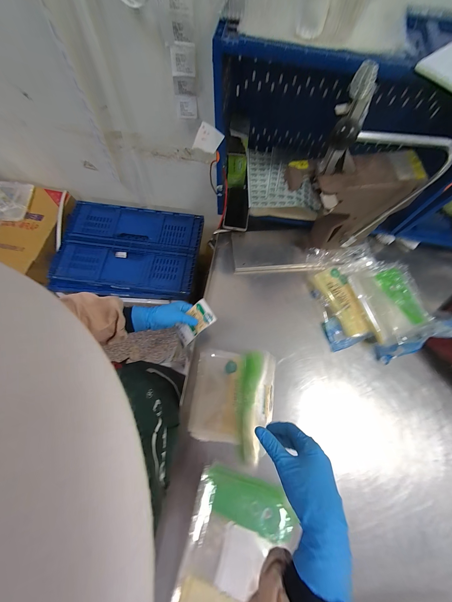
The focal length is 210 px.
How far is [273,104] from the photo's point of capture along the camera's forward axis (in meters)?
0.596

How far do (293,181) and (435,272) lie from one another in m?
0.783

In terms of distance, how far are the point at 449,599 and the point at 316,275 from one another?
2.502 ft

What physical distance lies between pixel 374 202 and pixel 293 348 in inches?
16.14

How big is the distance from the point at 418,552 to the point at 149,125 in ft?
4.423

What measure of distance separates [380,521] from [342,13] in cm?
101.7

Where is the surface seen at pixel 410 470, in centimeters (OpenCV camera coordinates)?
(46.0, 42.3, 52.0)

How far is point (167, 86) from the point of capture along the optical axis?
582 millimetres

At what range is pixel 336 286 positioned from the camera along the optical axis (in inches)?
25.59

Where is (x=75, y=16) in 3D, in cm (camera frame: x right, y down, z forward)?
(-33.2, -62.9, 46.2)

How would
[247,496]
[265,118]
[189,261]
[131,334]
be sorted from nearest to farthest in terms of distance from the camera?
[247,496] → [265,118] → [189,261] → [131,334]

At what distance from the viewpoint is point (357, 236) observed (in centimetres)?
55.5

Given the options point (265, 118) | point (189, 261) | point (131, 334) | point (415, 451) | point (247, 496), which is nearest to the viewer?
point (247, 496)

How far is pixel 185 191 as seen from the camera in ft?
3.052

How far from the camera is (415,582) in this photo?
1.473ft

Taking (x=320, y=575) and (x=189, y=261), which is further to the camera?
(x=189, y=261)

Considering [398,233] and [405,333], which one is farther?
[398,233]

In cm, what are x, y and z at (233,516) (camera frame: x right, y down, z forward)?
(1.7, 47.3, 45.7)

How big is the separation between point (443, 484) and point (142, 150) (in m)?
1.338

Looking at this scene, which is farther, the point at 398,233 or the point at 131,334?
the point at 131,334

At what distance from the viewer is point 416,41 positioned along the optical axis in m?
0.397

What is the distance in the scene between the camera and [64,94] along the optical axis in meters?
0.625

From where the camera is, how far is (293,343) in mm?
616
